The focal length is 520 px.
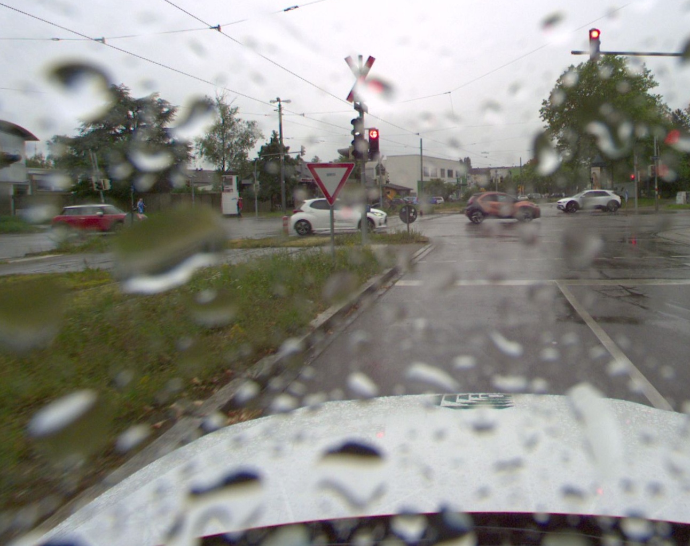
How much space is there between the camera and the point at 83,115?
7641 centimetres

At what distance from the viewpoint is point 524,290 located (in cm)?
780

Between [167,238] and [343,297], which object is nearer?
[343,297]

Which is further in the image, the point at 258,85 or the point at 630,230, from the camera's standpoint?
the point at 630,230

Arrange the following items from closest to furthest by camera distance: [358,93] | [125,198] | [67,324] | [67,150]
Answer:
1. [67,324]
2. [358,93]
3. [125,198]
4. [67,150]

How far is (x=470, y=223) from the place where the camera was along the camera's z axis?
80.0 feet

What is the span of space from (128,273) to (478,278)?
281 inches

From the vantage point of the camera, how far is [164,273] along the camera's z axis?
11.5 metres

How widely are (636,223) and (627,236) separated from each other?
607 cm

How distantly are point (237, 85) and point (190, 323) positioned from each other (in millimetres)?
4807

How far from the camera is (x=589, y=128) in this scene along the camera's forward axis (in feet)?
155

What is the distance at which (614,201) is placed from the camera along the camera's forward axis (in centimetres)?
3372

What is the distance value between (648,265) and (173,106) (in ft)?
277

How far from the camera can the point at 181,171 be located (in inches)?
3311

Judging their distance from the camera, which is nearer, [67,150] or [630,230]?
[630,230]

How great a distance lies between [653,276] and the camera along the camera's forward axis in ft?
27.4

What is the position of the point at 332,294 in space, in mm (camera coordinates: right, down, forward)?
(-100, 280, 7451)

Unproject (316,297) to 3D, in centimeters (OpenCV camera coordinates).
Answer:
(-31, 31, 750)

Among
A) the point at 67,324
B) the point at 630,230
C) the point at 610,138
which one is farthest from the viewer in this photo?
the point at 610,138

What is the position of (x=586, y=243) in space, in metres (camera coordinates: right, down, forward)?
(7.08, -0.76, 14.11)

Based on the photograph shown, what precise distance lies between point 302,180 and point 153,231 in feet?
36.3

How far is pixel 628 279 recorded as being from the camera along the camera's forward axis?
814cm

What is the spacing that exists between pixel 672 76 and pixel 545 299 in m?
9.63
